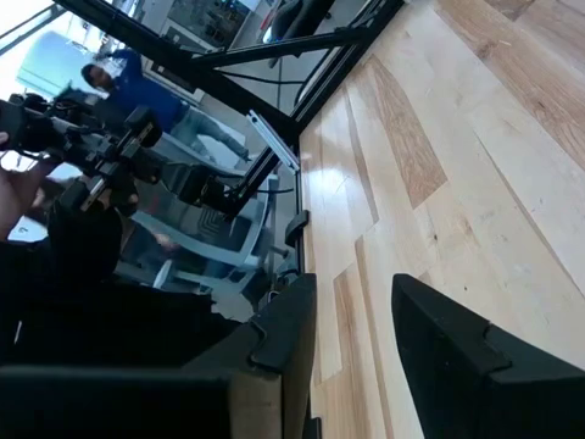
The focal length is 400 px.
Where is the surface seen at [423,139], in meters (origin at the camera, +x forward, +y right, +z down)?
(0.430, 0.145, -0.088)

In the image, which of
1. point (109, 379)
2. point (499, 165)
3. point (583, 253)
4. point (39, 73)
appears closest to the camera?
point (109, 379)

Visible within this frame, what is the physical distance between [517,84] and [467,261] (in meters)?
0.169

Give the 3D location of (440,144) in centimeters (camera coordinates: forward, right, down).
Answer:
(40.0, 15.3, -7.7)

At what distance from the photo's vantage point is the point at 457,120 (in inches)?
15.44

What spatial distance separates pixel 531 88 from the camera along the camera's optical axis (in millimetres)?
325

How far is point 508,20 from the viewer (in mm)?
387

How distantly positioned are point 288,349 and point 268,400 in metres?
0.012

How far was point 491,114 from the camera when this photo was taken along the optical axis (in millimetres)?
354

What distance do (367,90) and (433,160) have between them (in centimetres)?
25.2

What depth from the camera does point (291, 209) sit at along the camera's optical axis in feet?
2.370

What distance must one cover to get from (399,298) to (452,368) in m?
0.029

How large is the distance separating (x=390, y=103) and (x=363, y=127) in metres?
0.054

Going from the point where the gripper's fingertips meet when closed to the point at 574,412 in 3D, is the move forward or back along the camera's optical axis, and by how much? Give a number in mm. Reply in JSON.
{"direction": "back", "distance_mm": 70}

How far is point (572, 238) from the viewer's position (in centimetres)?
24.3

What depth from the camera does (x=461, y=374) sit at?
6.3 centimetres

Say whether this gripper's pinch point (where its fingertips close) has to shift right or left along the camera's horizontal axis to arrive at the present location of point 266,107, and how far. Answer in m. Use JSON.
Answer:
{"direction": "left", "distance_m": 0.067}

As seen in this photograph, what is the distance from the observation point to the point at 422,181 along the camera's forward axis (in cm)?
40.1

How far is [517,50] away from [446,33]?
14.5 centimetres

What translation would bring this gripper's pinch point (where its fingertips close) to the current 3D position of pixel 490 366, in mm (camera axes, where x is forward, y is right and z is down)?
(-51, 12, 3)

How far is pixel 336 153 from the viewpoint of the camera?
1.995ft

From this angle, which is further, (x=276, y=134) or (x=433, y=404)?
(x=276, y=134)

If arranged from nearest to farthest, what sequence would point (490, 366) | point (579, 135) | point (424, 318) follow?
point (490, 366), point (424, 318), point (579, 135)

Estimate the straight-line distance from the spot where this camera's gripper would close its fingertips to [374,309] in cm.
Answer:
28.7

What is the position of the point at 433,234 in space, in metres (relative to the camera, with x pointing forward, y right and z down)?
(0.354, 0.129, 0.014)

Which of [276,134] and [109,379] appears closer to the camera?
[109,379]

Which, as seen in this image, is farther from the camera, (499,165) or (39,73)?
(39,73)
